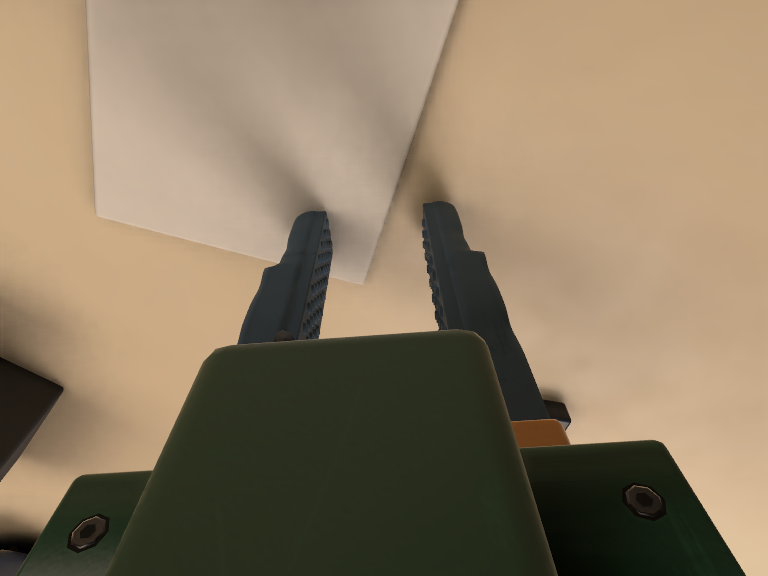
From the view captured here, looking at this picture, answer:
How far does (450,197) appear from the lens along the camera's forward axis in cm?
16.6

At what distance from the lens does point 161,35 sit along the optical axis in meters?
0.135

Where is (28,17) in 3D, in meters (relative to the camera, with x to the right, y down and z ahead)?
(-0.104, -0.079, 0.137)

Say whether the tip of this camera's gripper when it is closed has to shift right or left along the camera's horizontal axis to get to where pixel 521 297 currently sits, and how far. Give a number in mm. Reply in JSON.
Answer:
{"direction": "right", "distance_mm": 58}

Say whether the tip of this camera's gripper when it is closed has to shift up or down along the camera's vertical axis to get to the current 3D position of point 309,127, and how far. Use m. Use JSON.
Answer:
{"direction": "up", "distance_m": 0.029}

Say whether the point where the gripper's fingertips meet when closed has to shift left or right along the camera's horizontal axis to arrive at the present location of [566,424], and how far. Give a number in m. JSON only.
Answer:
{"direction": "right", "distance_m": 0.085}

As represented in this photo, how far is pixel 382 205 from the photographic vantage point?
0.162 meters

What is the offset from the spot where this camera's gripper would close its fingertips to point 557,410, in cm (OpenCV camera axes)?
(8.2, 7.7, 4.7)

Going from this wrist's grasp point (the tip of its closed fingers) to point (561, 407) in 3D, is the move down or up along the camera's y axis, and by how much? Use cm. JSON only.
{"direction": "down", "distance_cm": 7.6}

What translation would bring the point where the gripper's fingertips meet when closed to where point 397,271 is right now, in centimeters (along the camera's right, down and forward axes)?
(0.8, 1.5, 1.6)

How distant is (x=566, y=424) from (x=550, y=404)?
0.011 metres

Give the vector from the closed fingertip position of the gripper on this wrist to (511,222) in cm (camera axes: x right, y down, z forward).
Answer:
(4.9, -0.2, 0.3)

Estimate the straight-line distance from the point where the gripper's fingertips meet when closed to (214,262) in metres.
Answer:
0.066

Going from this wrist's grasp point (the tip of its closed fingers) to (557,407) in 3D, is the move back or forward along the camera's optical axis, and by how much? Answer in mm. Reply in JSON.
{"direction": "forward", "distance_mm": 49}

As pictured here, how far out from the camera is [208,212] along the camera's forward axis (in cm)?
16.5

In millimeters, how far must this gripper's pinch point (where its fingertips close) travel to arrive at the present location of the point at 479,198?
38

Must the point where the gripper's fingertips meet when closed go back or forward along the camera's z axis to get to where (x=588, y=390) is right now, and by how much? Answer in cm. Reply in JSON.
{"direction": "forward", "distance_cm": 4.9}

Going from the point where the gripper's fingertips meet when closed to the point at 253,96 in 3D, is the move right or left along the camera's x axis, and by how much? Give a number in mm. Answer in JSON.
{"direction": "left", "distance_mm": 37}
